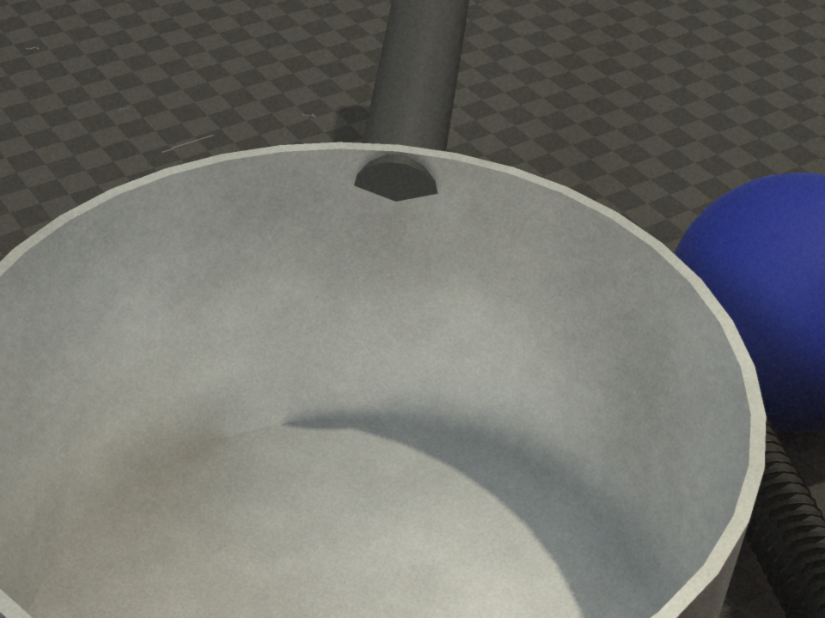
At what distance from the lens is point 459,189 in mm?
360

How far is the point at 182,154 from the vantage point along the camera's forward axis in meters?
0.522

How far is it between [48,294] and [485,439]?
0.134 m

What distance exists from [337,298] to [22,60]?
9.63 inches

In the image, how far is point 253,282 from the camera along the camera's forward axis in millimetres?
377

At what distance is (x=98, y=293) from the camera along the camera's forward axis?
1.145 feet

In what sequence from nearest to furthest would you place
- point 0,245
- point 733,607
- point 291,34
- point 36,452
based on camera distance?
point 36,452 → point 733,607 → point 0,245 → point 291,34

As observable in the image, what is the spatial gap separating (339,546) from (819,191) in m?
0.160

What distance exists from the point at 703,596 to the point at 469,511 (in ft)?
0.446

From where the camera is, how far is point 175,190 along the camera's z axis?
0.350 metres

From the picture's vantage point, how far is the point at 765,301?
376 millimetres

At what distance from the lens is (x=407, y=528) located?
0.383m

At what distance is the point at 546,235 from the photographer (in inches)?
14.00

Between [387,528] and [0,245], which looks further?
[0,245]

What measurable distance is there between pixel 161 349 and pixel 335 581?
75 mm

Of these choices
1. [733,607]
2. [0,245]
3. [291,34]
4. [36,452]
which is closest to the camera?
[36,452]

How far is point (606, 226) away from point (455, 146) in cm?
19.7

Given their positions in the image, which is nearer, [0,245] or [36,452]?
[36,452]

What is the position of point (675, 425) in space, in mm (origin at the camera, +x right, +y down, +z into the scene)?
(62, 27, 339)

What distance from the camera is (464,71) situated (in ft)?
1.879

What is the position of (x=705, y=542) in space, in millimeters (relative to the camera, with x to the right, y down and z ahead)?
(65, 52, 321)

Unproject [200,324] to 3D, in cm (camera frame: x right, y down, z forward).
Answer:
(-5.6, 0.4, 37.8)
